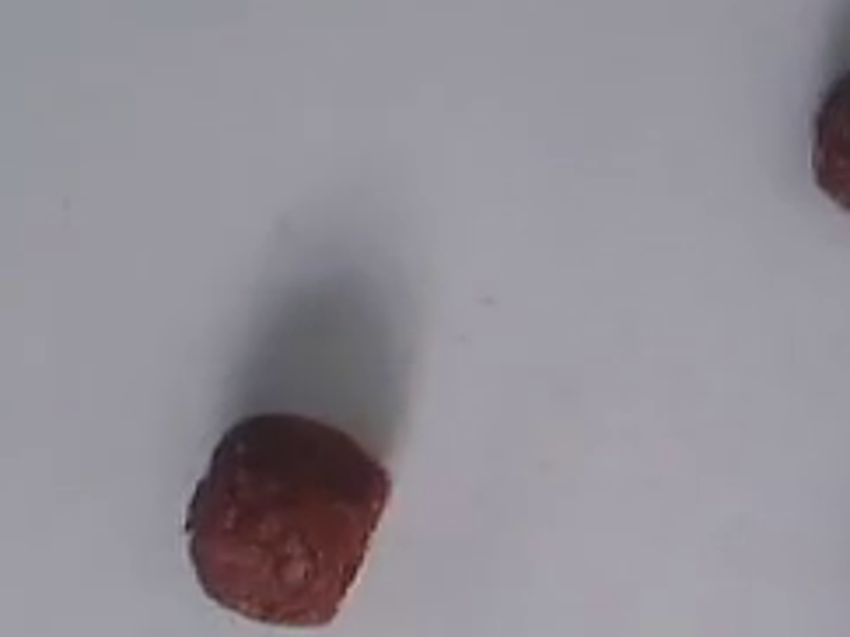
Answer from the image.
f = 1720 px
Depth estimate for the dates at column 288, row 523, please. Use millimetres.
230 mm, roughly.
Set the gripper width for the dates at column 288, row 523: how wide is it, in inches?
That'd be about 0.9 in.
